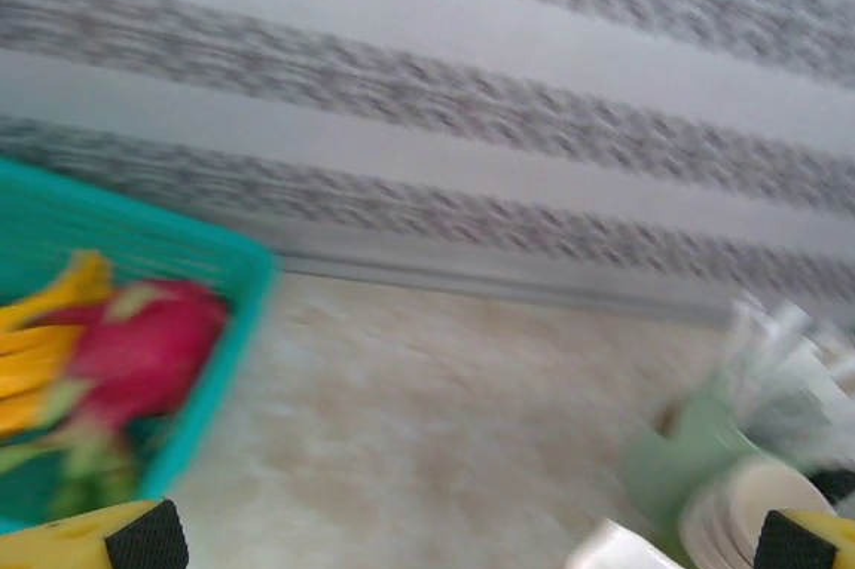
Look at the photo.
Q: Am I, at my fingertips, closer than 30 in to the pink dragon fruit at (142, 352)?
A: Yes.
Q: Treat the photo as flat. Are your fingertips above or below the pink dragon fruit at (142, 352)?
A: Below.
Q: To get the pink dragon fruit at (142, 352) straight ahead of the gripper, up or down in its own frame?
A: Down.
